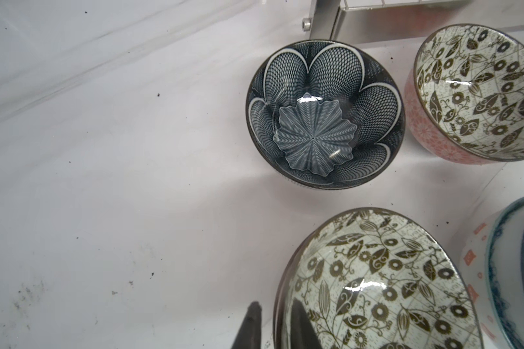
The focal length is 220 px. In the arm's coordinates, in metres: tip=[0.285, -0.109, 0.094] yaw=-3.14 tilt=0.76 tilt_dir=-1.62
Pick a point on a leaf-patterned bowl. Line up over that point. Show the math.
Leaf-patterned bowl: pixel (483, 99)
Where the gripper would land: (275, 316)
Offset right in the image ≈ 0.205 m
Offset up in the image ≈ 0.160 m
Image right, in the arm's axes = (cos(yaw), sin(yaw)) = (cos(-3.14), sin(-3.14)) = (-1.000, -0.002)
Image up, in the arm's axes = (-sin(yaw), cos(yaw)) = (0.002, -1.000)
Move = offset right * image right + offset up * image up = 0.205 * (-1.000, -0.002) + 0.160 * (0.002, -1.000) = (-0.205, -0.160) m
Target = tip + move = (0.285, -0.109) + (-0.205, -0.160) = (0.080, -0.269) m
Distance to move = sqrt((-0.205)^2 + (-0.160)^2) = 0.260 m
Lined up before the move (within 0.02 m)? 0.260 >= 0.02, so no
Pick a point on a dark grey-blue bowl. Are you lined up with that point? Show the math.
Dark grey-blue bowl: pixel (324, 107)
Where the gripper would land: (275, 316)
Offset right in the image ≈ 0.049 m
Offset up in the image ≈ 0.148 m
Image right, in the arm's axes = (cos(yaw), sin(yaw)) = (cos(-3.14), sin(-3.14)) = (-1.000, -0.002)
Image up, in the arm's axes = (-sin(yaw), cos(yaw)) = (0.002, -1.000)
Move = offset right * image right + offset up * image up = 0.049 * (-1.000, -0.002) + 0.148 * (0.002, -1.000) = (-0.049, -0.148) m
Target = tip + move = (0.285, -0.109) + (-0.049, -0.148) = (0.236, -0.257) m
Distance to move = sqrt((-0.049)^2 + (-0.148)^2) = 0.156 m
Lined up (within 0.02 m)? 0.156 >= 0.02, so no
